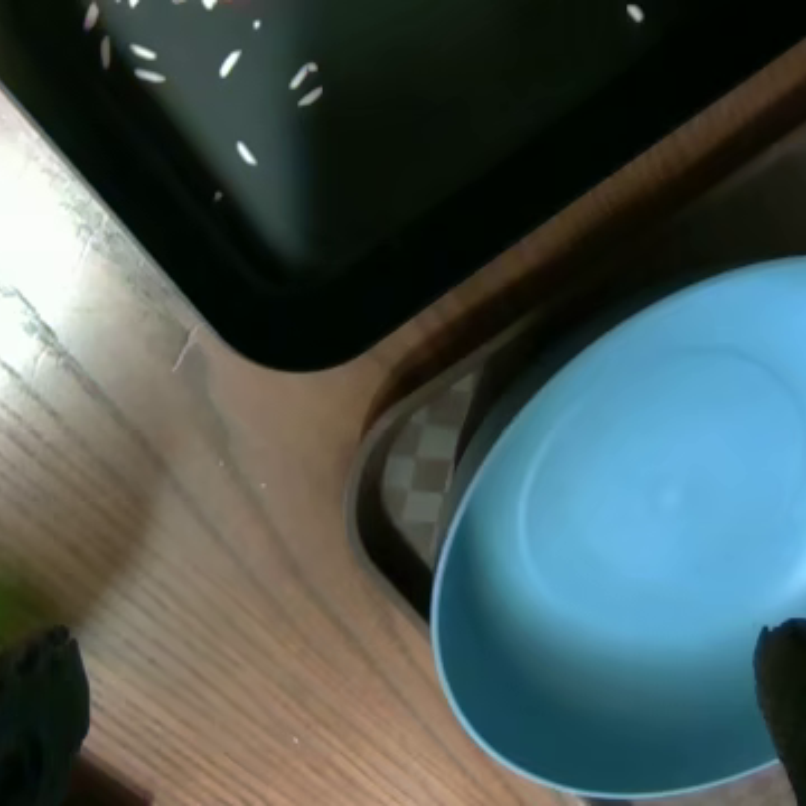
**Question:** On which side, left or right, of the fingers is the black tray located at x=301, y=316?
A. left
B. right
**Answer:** A

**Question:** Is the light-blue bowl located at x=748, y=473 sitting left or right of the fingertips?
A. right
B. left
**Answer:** A

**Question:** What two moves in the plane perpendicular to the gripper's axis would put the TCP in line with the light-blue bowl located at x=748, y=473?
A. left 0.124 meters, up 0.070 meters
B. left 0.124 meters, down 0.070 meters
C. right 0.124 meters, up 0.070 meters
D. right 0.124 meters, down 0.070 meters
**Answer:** D

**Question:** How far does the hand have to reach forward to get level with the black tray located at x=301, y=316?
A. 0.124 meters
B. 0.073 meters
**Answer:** A

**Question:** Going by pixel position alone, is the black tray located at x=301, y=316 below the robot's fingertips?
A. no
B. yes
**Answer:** A

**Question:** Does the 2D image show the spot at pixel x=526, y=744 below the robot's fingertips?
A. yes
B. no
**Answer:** A

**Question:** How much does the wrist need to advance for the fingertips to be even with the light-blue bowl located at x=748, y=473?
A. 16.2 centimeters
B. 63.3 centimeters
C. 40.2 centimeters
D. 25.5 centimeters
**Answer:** A

